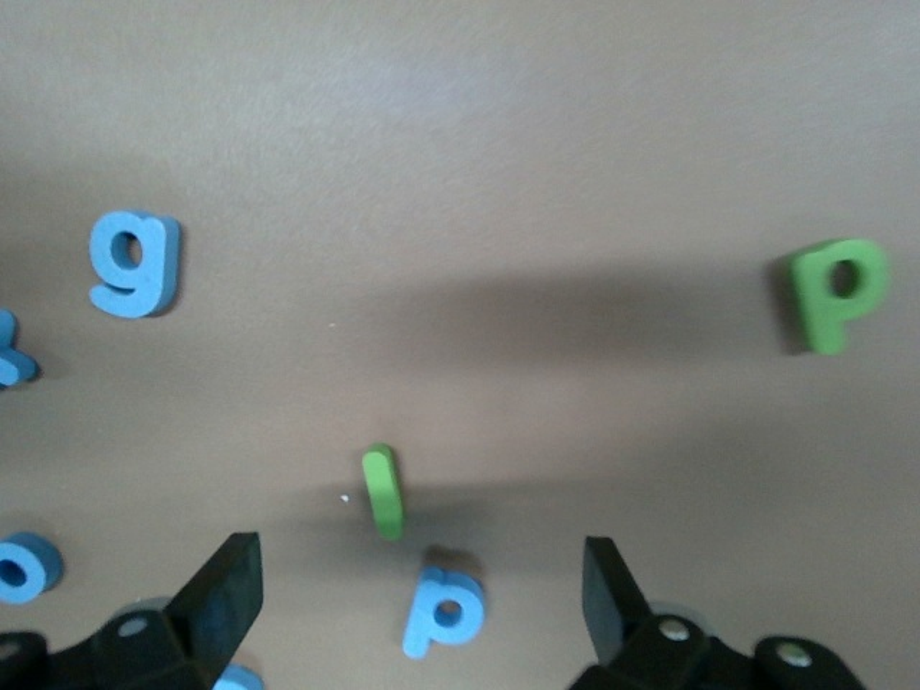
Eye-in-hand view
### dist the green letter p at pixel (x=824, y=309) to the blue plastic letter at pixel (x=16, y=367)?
Roughly 10.0 inches

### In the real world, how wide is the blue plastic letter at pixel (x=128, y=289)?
Roughly 1.0 inches

